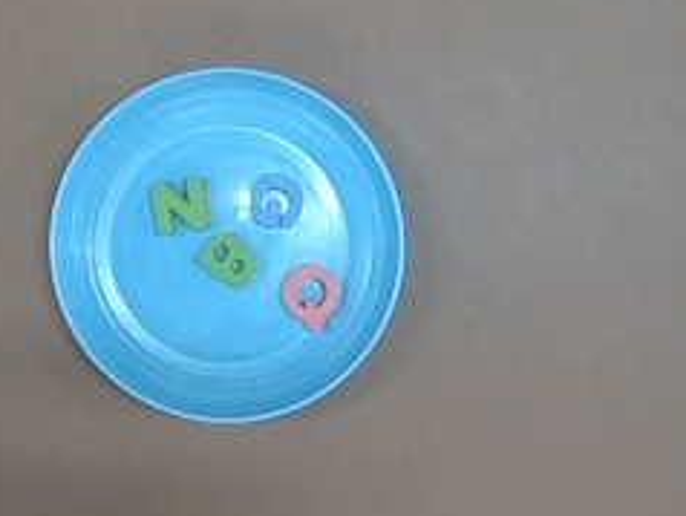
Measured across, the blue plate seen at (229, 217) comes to 0.20 metres.
